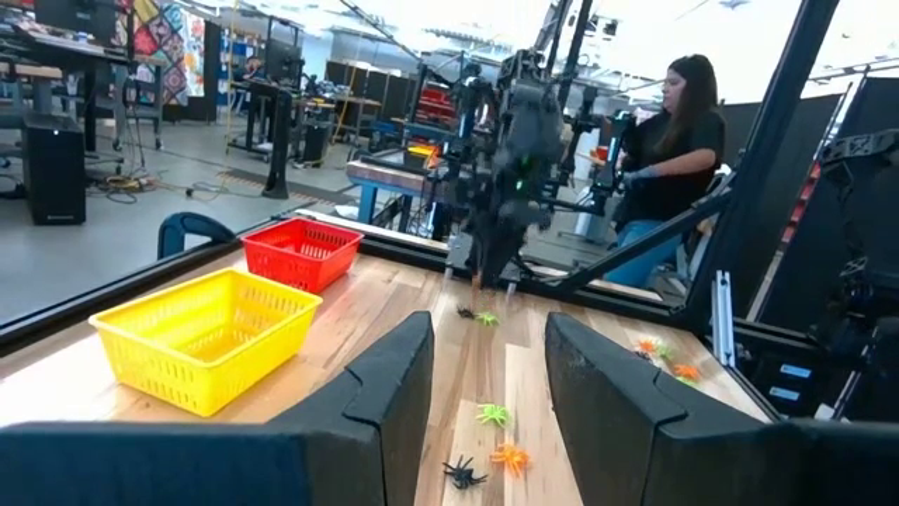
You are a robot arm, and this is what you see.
Query: Sliding the yellow basket located at (204, 338) straight sideways out of the frame, which way is the longer trip, right or left?
Result: Right
Query: Which side, left or right, should the arm veer to avoid clipping the yellow basket located at (204, 338)?
Result: Right
